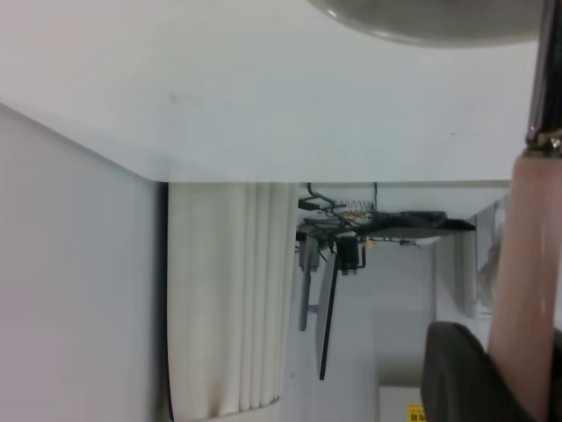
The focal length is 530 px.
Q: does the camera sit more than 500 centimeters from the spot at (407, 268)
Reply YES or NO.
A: NO
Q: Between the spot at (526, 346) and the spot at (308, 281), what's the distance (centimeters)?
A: 209.0 centimeters
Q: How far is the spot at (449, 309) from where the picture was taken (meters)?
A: 2.763 meters
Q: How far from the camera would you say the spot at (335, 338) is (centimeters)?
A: 279.4 centimeters
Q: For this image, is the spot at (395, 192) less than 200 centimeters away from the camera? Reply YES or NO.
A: YES
